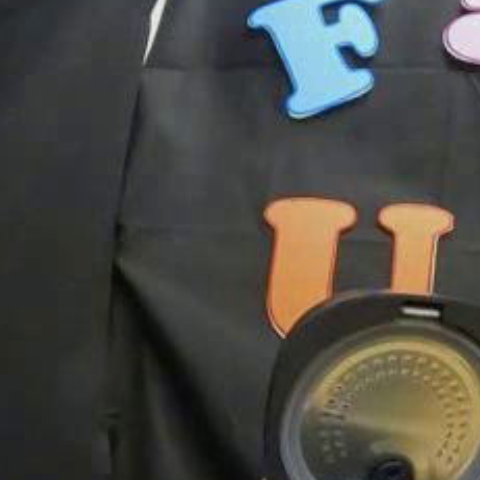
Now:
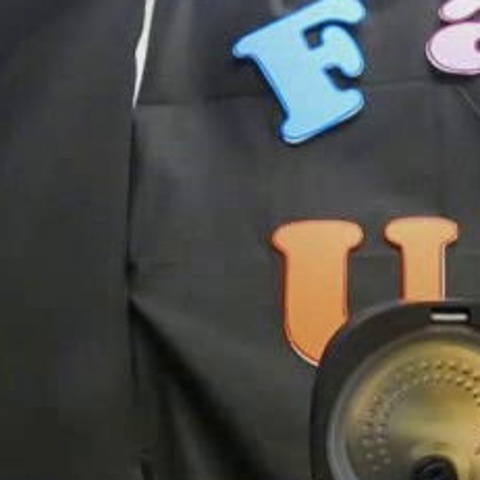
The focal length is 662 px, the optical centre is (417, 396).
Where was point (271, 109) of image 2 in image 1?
[279, 82]
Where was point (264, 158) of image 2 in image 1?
[266, 132]
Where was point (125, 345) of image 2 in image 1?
[105, 309]
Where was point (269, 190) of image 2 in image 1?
[267, 163]
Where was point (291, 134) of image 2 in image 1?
[297, 109]
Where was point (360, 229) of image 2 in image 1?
[354, 211]
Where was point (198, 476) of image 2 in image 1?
[163, 449]
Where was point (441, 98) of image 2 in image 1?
[453, 87]
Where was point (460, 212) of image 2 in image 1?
[458, 204]
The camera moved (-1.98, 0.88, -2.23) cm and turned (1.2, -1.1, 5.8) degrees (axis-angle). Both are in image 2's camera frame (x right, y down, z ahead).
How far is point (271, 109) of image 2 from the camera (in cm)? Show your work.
Same point in image 1: (279, 82)
Lens distortion: too large to triangulate
Depth ≈ 107.1 cm
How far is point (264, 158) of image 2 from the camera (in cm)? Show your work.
Same point in image 1: (266, 132)
Lens distortion: too large to triangulate
Depth ≈ 107.3 cm
